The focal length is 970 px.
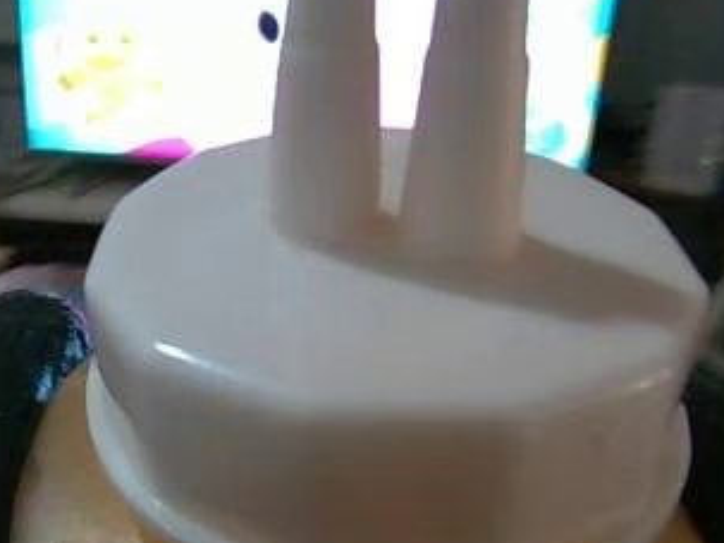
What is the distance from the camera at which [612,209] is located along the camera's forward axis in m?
0.07

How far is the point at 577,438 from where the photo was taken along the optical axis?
0.198ft

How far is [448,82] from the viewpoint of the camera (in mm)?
63

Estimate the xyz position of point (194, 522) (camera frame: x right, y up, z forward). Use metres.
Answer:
(-0.010, -0.015, 0.055)

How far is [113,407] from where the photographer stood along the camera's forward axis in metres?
0.06

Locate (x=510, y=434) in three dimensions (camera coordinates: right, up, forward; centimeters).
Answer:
(0.9, -1.0, 5.8)

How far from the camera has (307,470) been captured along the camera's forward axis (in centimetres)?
5.6

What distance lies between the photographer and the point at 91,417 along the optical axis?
2.34 inches

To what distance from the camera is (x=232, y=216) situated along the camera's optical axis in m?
0.06

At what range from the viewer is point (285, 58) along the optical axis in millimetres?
63

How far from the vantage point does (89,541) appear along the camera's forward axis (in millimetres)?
58
